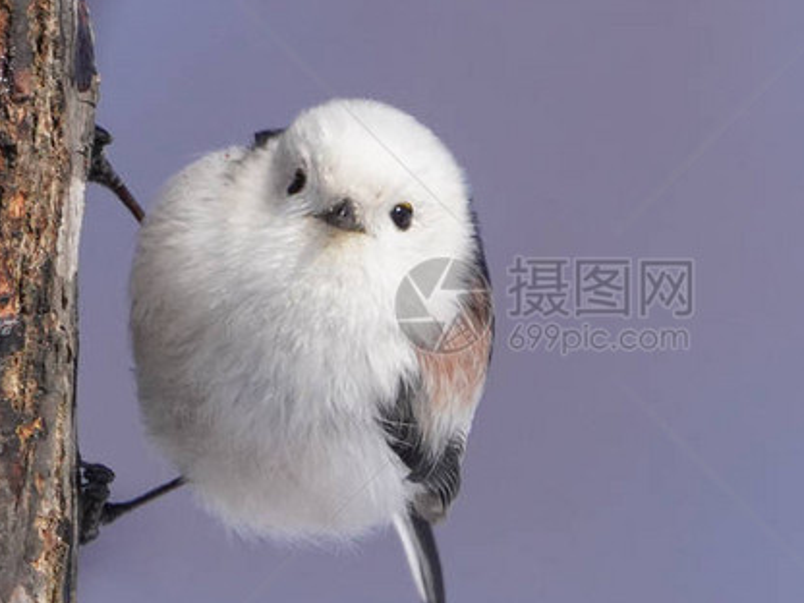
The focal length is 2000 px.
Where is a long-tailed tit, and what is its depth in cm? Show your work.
Location: (315, 331)
Edge pixels: (308, 111), (327, 536)
Apparent span = sqrt((327 - 308)^2 + (536 - 111)^2) = 425 px
Actual span ≈ 6.5 cm
Depth = focal length * actual span / apparent span = 2000 * 6.5 / 425 = 30.6 cm
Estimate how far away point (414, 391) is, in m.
0.312
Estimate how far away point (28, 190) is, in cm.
24.5
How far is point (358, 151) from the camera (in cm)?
29.8
